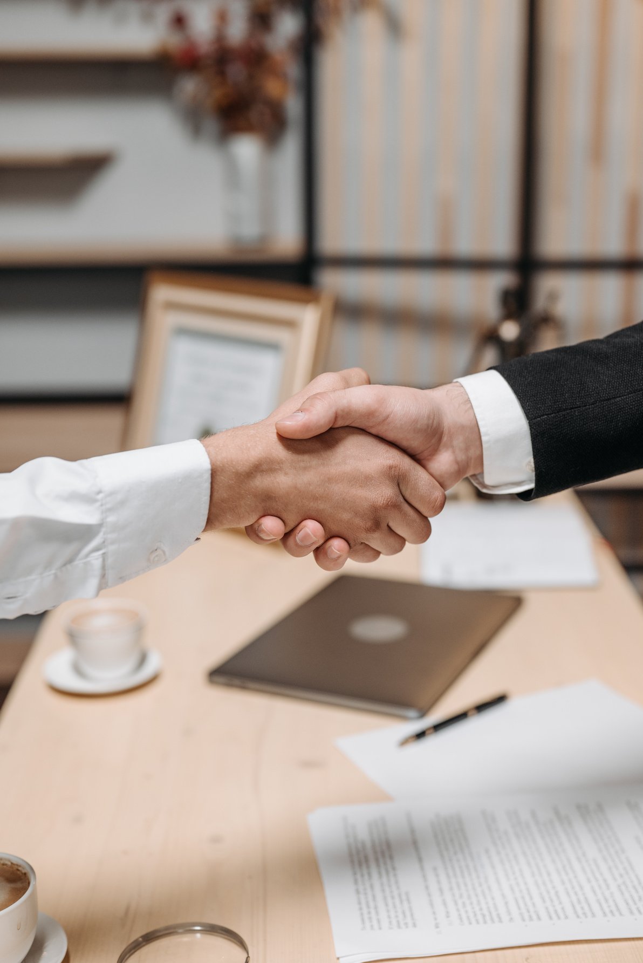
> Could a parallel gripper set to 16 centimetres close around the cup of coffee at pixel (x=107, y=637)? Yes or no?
yes
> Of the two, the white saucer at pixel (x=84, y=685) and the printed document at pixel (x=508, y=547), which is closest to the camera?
the white saucer
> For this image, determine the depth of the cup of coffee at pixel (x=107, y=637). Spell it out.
one hundred forty-four centimetres
